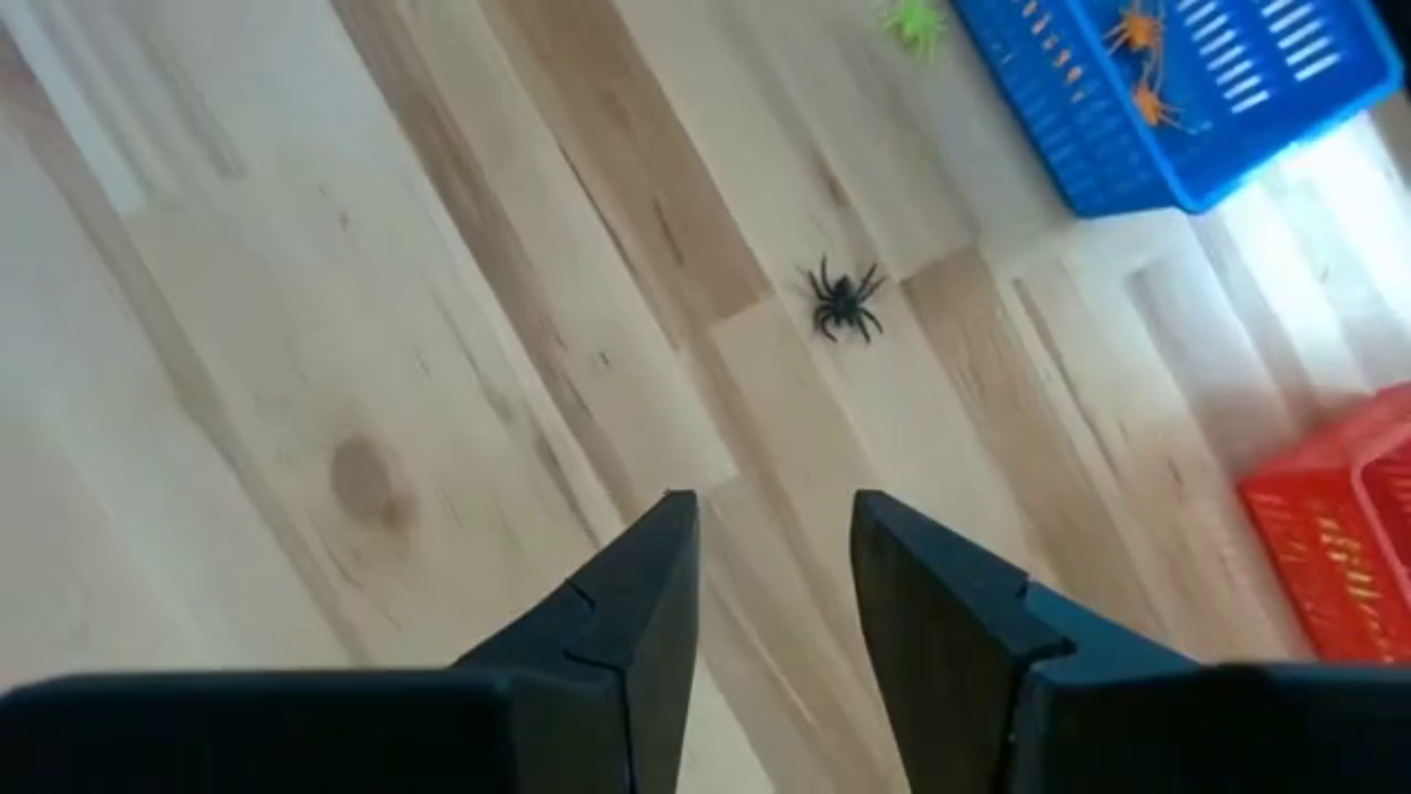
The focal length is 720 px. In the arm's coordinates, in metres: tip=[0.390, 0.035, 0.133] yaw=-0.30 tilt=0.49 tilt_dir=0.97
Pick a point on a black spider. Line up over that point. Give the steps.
Black spider: at (841, 309)
Where the gripper would land: (683, 496)
Gap right in the picture ≈ 0.058 m
Gap up in the picture ≈ 0.068 m
Picture right, in the arm's axes = (cos(yaw), sin(yaw)) = (cos(-0.30), sin(-0.30)) = (0.955, -0.296)
Picture up, in the arm's axes = (-sin(yaw), cos(yaw)) = (0.296, 0.955)
Move = gap right · picture right + gap up · picture up = 0.058 · (0.955, -0.296) + 0.068 · (0.296, 0.955) = (0.076, 0.048) m
Goal = tip + move = (0.390, 0.035) + (0.076, 0.048) = (0.466, 0.083) m
Length of the move = √(0.076² + 0.048²) = 0.090 m
Lined up before the move (within 0.02 m)? 0.090 ≥ 0.02, so no
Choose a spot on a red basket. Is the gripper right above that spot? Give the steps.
Red basket: at (1326, 497)
Where the gripper would land: (683, 496)
Gap right in the picture ≈ 0.230 m
Gap up in the picture ≈ -0.001 m
Picture right, in the arm's axes = (cos(yaw), sin(yaw)) = (cos(-0.30), sin(-0.30)) = (0.955, -0.296)
Picture up, in the arm's axes = (-sin(yaw), cos(yaw)) = (0.296, 0.955)
Move = gap right · picture right + gap up · picture up = 0.230 · (0.955, -0.296) + (-0.001) · (0.296, 0.955) = (0.219, -0.069) m
Goal = tip + move = (0.390, 0.035) + (0.219, -0.069) = (0.609, -0.034) m
Length of the move = √(0.219² + (-0.069)²) = 0.230 m
Lined up (within 0.02 m)? 0.230 ≥ 0.02, so no
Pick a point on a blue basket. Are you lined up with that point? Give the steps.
Blue basket: at (1282, 65)
Where the gripper would land: (683, 496)
Gap right in the picture ≈ 0.234 m
Gap up in the picture ≈ 0.168 m
Picture right, in the arm's axes = (cos(yaw), sin(yaw)) = (cos(-0.30), sin(-0.30)) = (0.955, -0.296)
Picture up, in the arm's axes = (-sin(yaw), cos(yaw)) = (0.296, 0.955)
Move = gap right · picture right + gap up · picture up = 0.234 · (0.955, -0.296) + 0.168 · (0.296, 0.955) = (0.273, 0.091) m
Goal = tip + move = (0.390, 0.035) + (0.273, 0.091) = (0.663, 0.126) m
Length of the move = √(0.273² + 0.091²) = 0.288 m
Lined up (within 0.02 m)? 0.288 ≥ 0.02, so no
